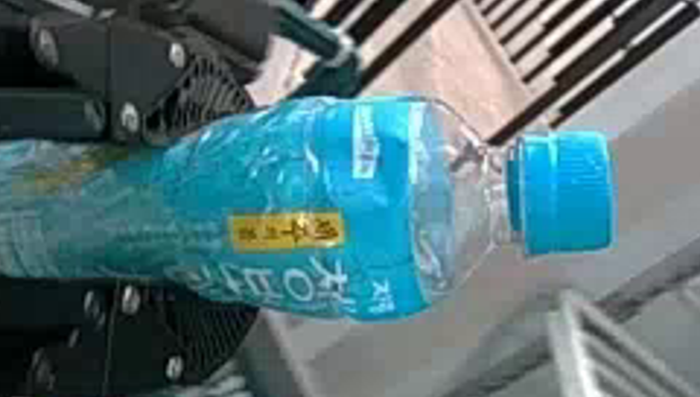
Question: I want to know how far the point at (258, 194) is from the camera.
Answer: 121 mm

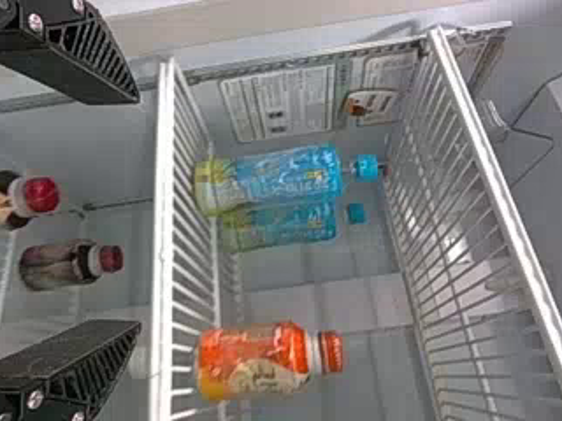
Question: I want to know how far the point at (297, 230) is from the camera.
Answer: 527 mm

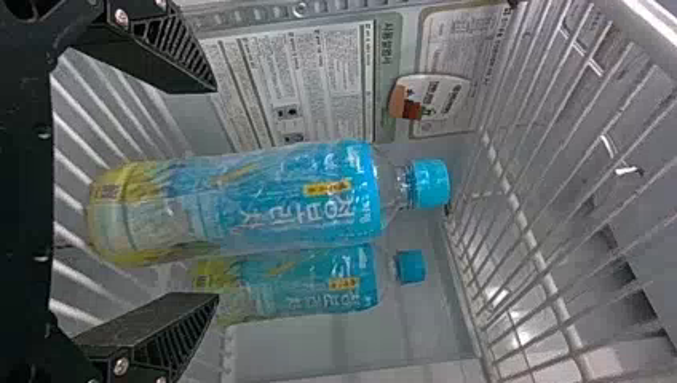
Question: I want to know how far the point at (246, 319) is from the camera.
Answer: 296 mm

